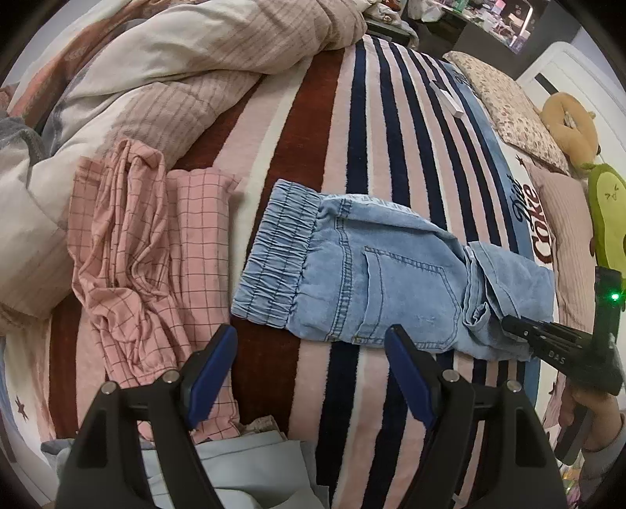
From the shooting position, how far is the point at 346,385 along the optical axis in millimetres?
230

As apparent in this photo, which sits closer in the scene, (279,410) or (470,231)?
(279,410)

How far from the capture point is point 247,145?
1.020 ft

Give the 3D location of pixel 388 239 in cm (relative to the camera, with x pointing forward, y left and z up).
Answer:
(25.0, -8.5, 2.6)

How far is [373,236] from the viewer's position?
9.80 inches

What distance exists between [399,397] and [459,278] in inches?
6.14

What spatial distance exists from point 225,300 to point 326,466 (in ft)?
0.702

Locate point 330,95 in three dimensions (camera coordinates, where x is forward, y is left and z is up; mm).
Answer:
(390, -39, 334)

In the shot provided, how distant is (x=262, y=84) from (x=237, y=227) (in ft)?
1.069

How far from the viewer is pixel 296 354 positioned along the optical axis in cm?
23.5

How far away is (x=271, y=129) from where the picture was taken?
12.97 inches

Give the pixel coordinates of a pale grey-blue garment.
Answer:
[234,466]

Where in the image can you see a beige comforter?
[176, 71]

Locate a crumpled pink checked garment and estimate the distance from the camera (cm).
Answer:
(141, 251), 16.3 cm

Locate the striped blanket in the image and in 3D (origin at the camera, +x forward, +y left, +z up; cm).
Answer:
(352, 118), at (37.4, -7.7, 26.5)

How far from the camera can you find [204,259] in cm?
21.3

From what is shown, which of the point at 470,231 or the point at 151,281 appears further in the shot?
the point at 470,231

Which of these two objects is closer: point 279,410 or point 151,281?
point 151,281

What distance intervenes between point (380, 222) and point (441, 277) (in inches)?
3.72

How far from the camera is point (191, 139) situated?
0.270 meters

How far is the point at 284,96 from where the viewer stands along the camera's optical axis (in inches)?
14.48
